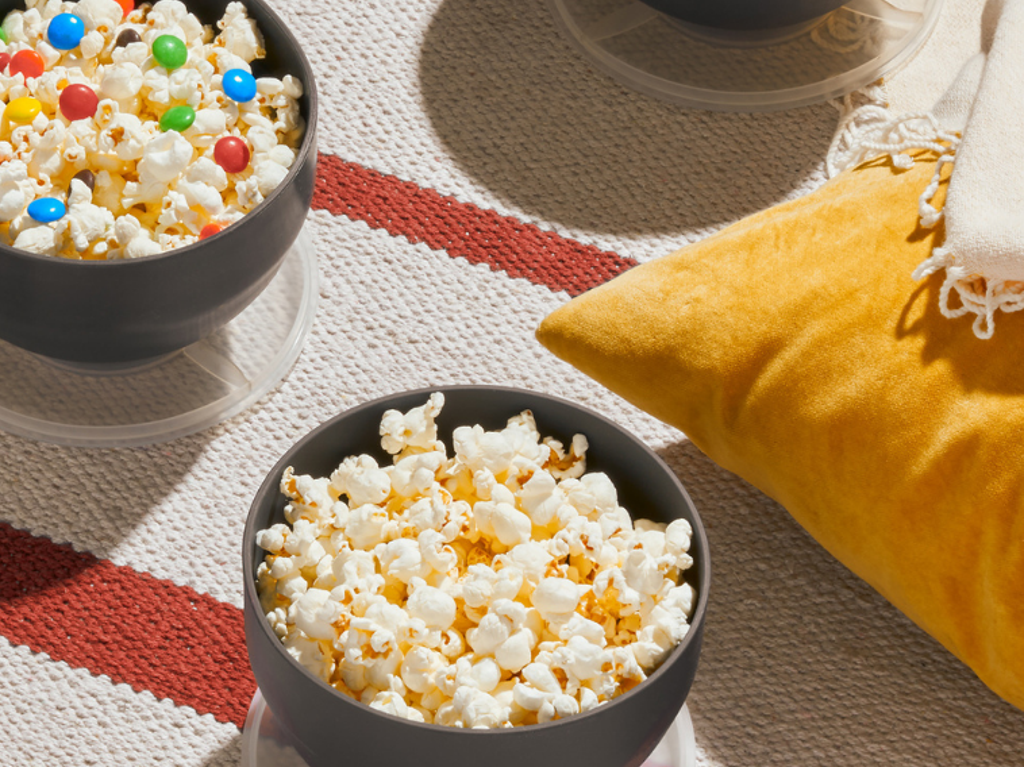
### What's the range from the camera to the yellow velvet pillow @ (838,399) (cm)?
About 97.0 centimeters.

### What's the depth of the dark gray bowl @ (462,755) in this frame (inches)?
About 33.8 inches.

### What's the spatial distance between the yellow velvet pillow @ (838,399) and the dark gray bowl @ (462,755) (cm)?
About 20.8 centimeters.

